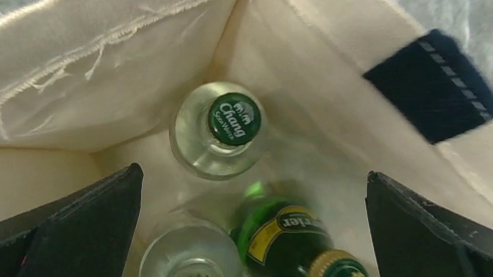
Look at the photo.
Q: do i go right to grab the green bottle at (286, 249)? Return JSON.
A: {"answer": true}
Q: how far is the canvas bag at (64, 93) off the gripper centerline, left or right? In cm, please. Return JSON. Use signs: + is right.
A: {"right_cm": -6.6}
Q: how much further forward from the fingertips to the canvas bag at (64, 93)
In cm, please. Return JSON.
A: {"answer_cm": 1.6}
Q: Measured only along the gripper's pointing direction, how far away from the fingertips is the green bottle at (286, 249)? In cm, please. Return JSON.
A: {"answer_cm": 1.3}
